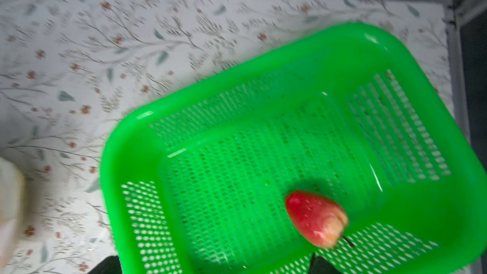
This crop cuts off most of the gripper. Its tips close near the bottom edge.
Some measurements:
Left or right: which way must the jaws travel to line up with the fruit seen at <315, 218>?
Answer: Should be right.
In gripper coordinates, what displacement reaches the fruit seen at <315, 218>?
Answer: You'd move 0.128 m right, 0.086 m down and 0.121 m forward.
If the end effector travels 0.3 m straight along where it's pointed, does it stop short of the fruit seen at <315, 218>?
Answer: No.
